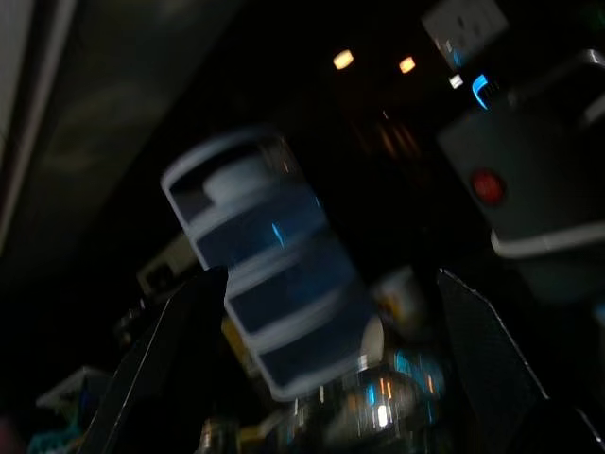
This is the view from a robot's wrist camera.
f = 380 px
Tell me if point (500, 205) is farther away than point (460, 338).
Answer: yes
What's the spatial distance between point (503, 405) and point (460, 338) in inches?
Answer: about 0.8 inches
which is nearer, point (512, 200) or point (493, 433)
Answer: point (493, 433)
